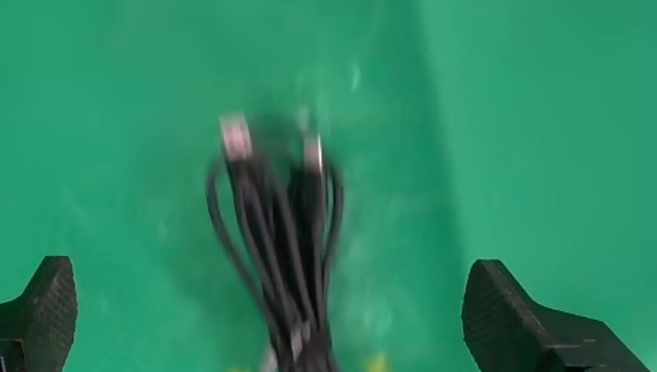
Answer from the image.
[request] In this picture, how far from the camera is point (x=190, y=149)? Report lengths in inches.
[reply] 10.3 inches
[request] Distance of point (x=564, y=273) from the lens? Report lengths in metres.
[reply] 0.258 metres
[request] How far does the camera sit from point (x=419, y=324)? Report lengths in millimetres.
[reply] 266 millimetres
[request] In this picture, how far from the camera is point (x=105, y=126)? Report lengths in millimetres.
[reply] 264 millimetres
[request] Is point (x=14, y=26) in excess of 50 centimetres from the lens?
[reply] No
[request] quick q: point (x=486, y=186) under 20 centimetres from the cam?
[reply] No
